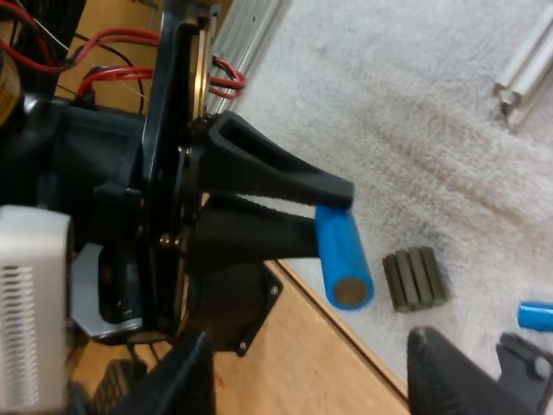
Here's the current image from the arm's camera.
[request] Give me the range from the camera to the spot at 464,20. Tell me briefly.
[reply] The depth of the spot at 464,20 is 435mm.
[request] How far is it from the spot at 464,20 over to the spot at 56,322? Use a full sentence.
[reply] Taking depth into account, the spot at 464,20 and the spot at 56,322 are 390mm apart.
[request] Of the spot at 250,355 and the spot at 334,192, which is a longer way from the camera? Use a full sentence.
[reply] Of the spot at 250,355 and the spot at 334,192, the one sitting further away is the spot at 250,355.
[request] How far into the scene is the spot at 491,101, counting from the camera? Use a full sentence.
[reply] Along the camera's viewing axis, the spot at 491,101 is 404mm out.
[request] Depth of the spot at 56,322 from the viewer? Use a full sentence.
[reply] Along the camera's viewing axis, the spot at 56,322 is 190mm out.
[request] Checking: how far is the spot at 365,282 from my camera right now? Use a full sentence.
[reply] From where the picture was taken, the spot at 365,282 is about 196mm away.
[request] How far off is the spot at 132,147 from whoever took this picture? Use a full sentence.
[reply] By my estimate, the spot at 132,147 is 220mm from the camera.
